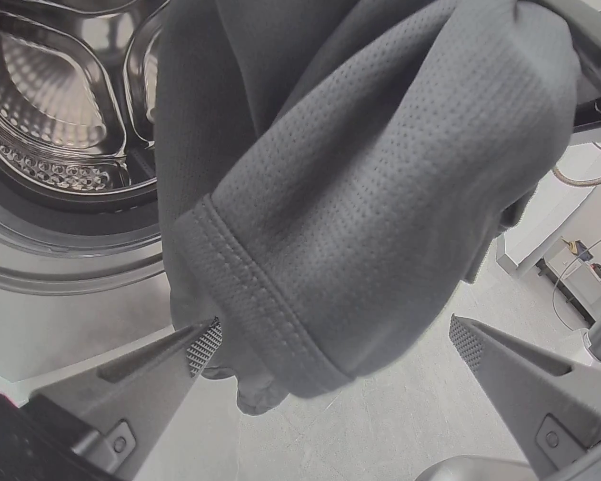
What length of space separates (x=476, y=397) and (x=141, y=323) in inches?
38.34

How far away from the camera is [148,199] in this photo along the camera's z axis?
0.982ft

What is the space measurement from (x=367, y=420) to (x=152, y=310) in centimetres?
52.5

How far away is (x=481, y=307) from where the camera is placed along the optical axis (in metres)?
1.038

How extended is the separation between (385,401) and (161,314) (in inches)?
22.10

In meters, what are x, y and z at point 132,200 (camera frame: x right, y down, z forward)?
(-0.219, -0.044, 0.289)

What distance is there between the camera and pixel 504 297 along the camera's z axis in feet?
3.917

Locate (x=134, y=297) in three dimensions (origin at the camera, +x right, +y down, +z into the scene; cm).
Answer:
(-24.5, 9.0, 33.4)

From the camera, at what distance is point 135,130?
42.9 centimetres

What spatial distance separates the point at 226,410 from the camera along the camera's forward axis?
1.461 ft

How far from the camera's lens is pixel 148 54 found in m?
0.319

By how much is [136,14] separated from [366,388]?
2.957 ft

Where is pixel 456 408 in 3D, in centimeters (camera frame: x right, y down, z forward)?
(45.4, 54.1, 60.9)

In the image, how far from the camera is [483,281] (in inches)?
48.04

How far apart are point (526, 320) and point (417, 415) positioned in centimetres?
117.6

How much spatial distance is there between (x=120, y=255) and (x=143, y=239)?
1.38 inches

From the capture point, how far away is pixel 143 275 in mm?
314

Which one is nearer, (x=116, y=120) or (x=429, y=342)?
(x=116, y=120)

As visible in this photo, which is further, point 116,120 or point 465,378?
point 465,378

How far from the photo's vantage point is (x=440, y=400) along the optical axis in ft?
2.032
